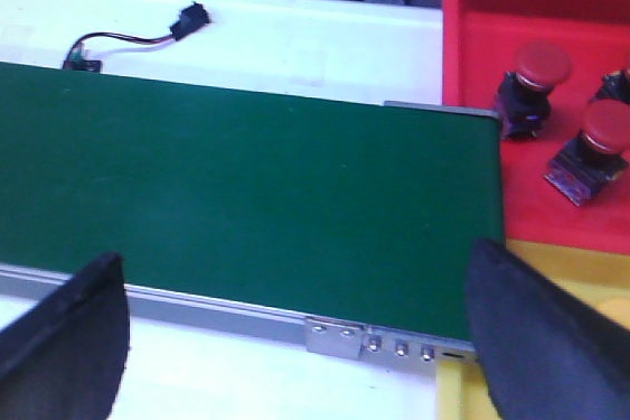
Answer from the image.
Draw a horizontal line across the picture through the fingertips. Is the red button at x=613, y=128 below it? no
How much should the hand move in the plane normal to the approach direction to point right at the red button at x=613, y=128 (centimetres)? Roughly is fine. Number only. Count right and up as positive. +20, -5
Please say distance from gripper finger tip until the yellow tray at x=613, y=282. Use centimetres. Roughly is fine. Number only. 34
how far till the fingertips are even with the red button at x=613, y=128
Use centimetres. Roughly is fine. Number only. 24
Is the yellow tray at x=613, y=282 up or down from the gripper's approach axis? down
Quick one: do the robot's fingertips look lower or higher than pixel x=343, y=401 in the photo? higher
